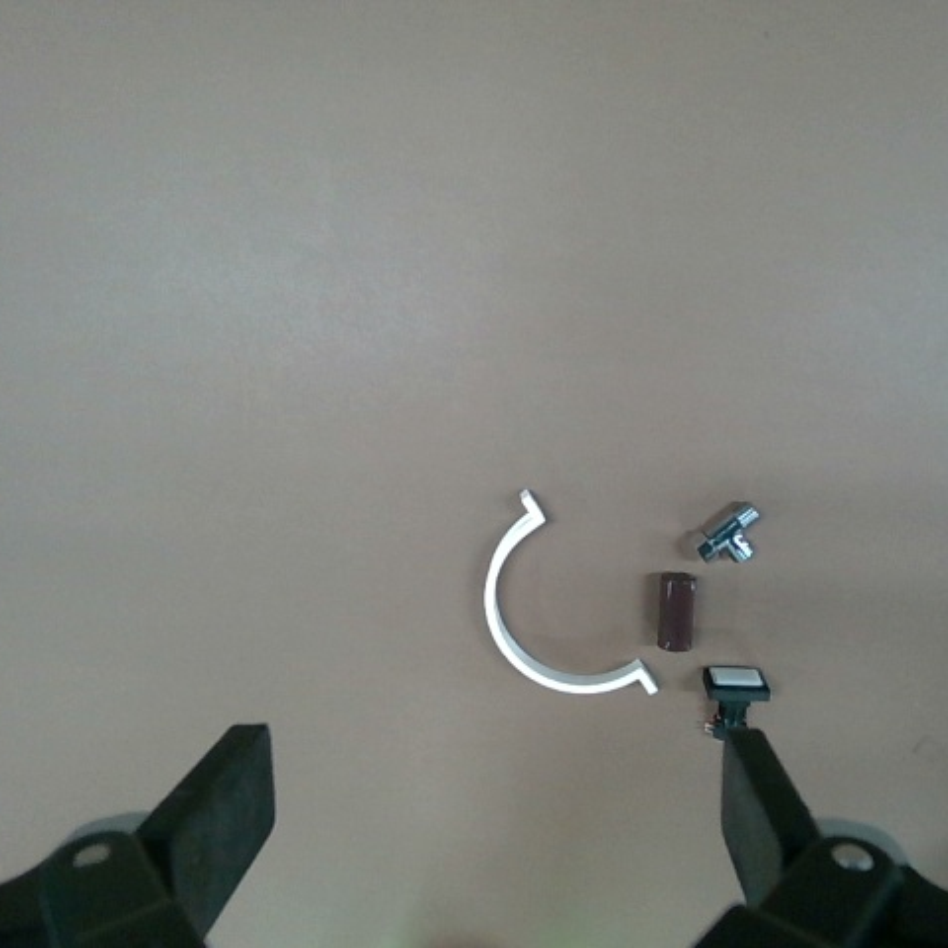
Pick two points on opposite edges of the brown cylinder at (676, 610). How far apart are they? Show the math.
Real span ≈ 6.5 cm
Endpoints: (676, 573), (676, 652)
Span in the image = 652 - 573 = 79 px
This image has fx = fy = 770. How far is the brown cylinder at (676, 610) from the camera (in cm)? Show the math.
Distance from the camera = focal length · real span / span in the image = 770 · 6.5 / 79 = 63.4 cm
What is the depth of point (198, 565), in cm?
65.1
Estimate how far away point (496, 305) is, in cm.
61.9
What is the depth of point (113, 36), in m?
0.591
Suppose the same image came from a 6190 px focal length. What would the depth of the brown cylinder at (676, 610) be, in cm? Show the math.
Distance from the camera = focal length · real span / span in the image = 6190 · 6.5 / 79 = 509.3 cm
